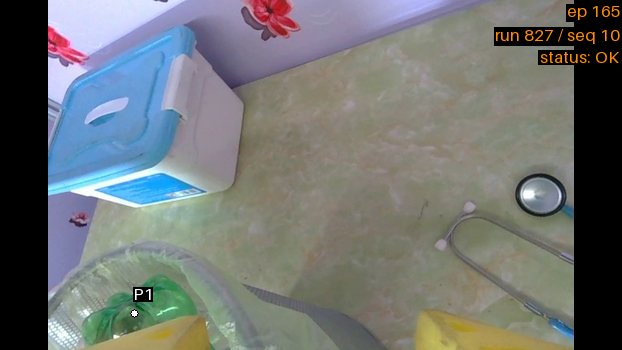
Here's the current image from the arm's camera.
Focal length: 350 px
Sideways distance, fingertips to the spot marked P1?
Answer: Left 10.2 cm.
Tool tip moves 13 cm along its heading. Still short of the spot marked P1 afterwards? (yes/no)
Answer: No.
